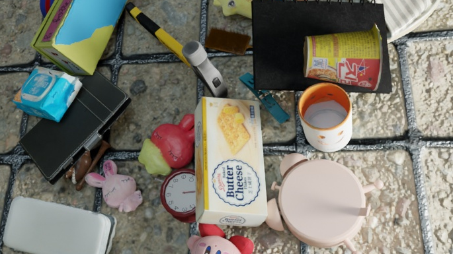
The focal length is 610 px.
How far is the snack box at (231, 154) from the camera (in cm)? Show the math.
Opposite edges: (228, 98), (232, 226)
Physical size ≈ 21.2 cm
Apparent size = √((232 − 228)² + (226 − 98)²) = 128 px
Depth = focal length × physical size ÷ apparent size = 610 × 21.2 ÷ 128 = 101.0 cm
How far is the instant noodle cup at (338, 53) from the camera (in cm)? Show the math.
Opposite edges: (303, 58), (382, 58)
Physical size ≈ 12.6 cm
Apparent size = 382 − 303 = 79 px
Depth = focal length × physical size ÷ apparent size = 610 × 12.6 ÷ 79 = 97.3 cm
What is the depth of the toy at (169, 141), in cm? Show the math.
Opposite edges: (193, 114), (148, 173)
Physical size ≈ 13.2 cm
Apparent size = √((193 − 148)² + (173 − 114)²) = 74 px
Depth = focal length × physical size ÷ apparent size = 610 × 13.2 ÷ 74 = 108.8 cm
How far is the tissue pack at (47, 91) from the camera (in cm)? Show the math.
Opposite edges: (61, 71), (35, 116)
Physical size ≈ 10.1 cm
Apparent size = √((61 − 35)² + (116 − 71)²) = 52 px
Depth = focal length × physical size ÷ apparent size = 610 × 10.1 ÷ 52 = 118.5 cm
